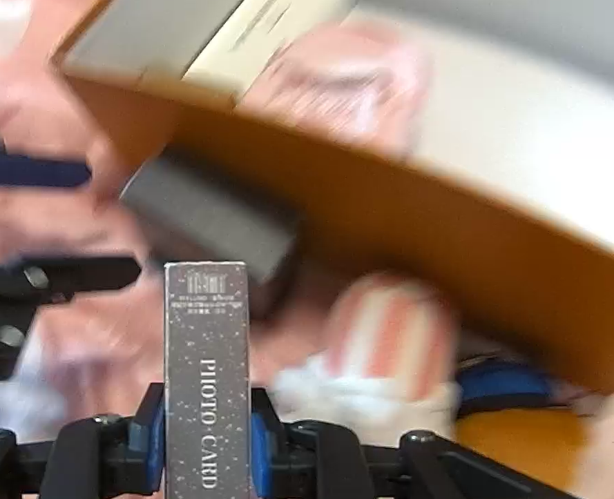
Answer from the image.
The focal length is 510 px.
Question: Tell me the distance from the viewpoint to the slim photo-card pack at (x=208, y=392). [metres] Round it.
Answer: 0.11

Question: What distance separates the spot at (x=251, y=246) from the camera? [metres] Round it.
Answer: 0.20

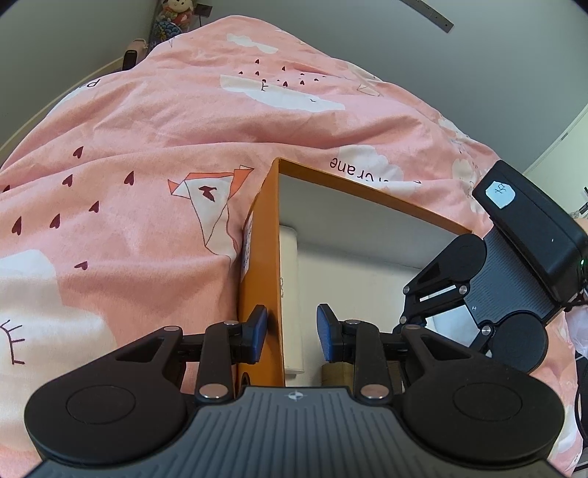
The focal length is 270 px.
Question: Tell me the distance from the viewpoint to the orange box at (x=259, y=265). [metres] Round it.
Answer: 0.18

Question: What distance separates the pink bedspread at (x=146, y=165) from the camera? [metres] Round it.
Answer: 0.20

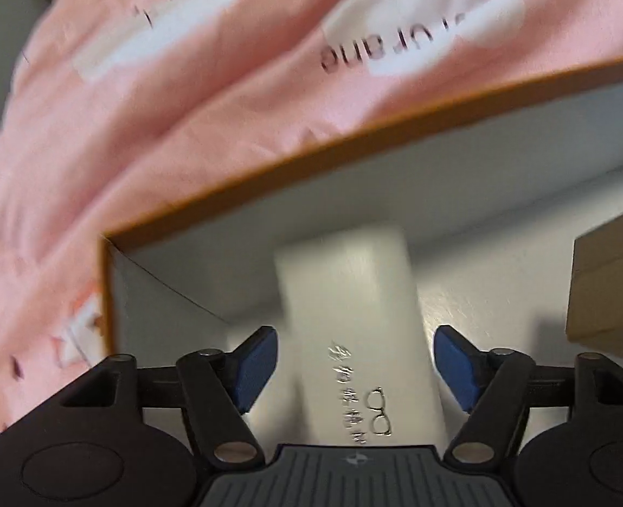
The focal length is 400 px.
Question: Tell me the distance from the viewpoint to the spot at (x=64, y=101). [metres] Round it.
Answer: 0.21

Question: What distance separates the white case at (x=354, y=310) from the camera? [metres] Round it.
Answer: 0.16

